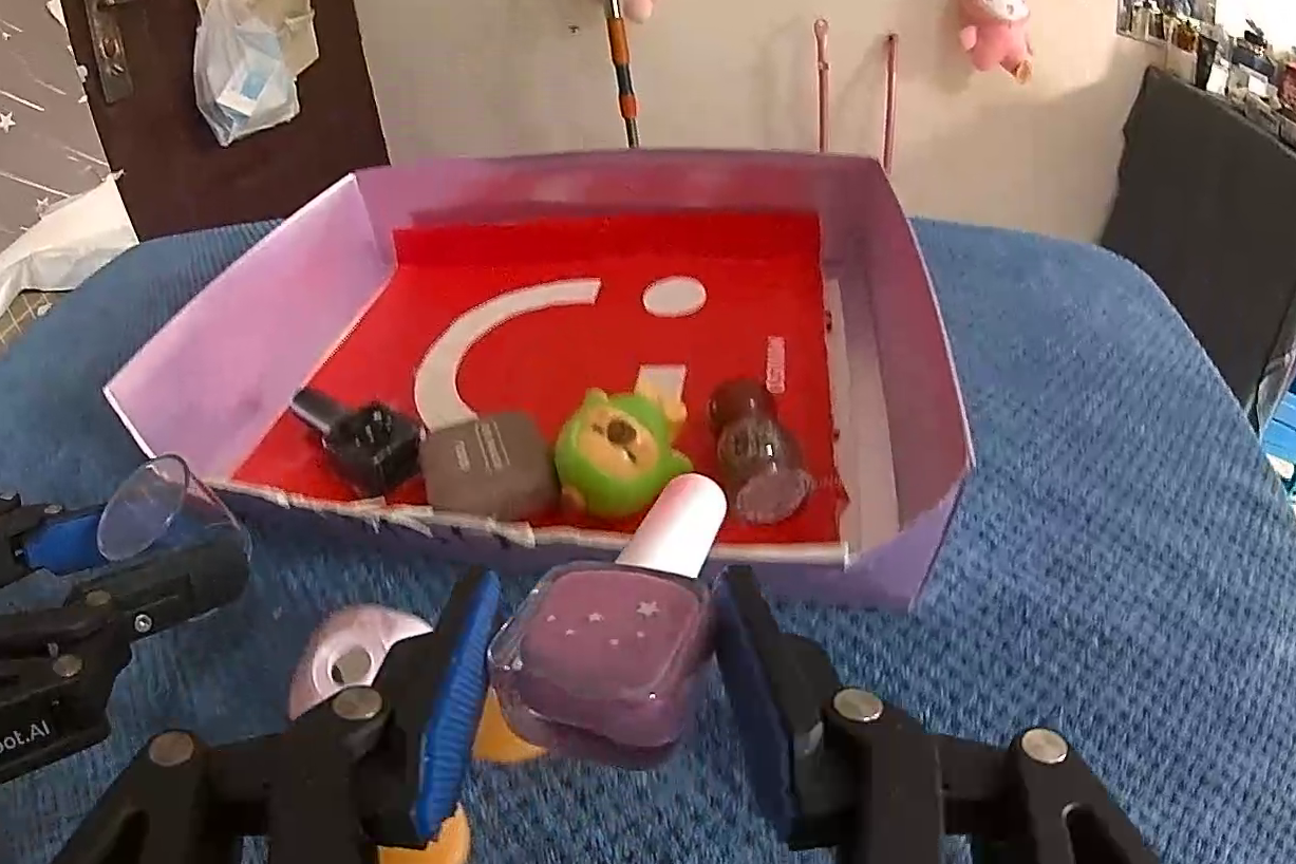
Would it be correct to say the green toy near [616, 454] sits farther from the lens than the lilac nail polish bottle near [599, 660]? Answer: yes
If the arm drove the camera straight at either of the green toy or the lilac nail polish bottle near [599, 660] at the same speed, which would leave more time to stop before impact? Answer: the green toy
